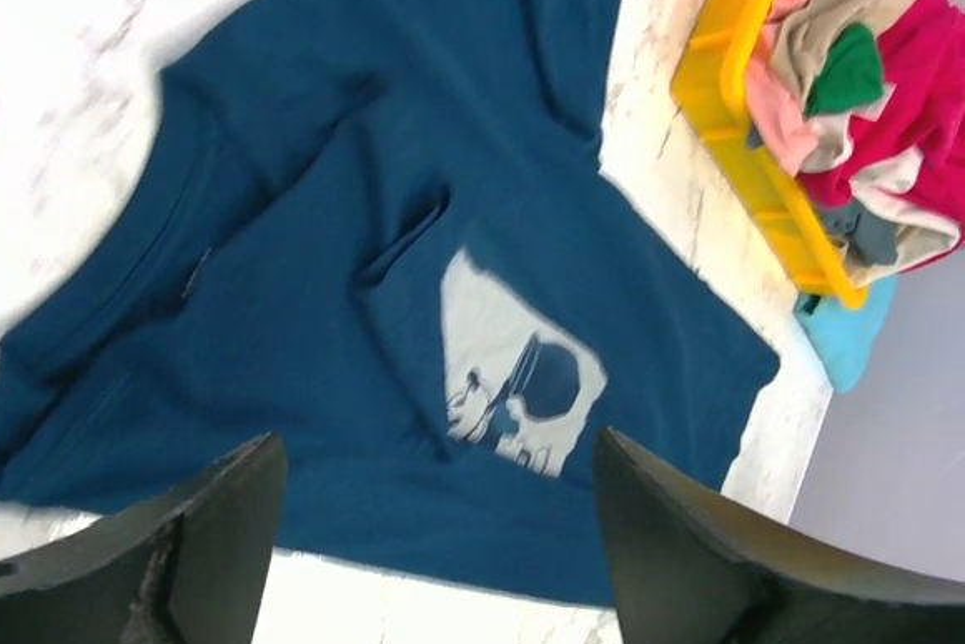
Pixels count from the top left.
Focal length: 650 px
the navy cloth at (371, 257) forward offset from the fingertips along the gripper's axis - 0.19 m
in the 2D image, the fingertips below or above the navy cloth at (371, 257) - below
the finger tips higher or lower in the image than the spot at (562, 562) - higher
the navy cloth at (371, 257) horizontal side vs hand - left
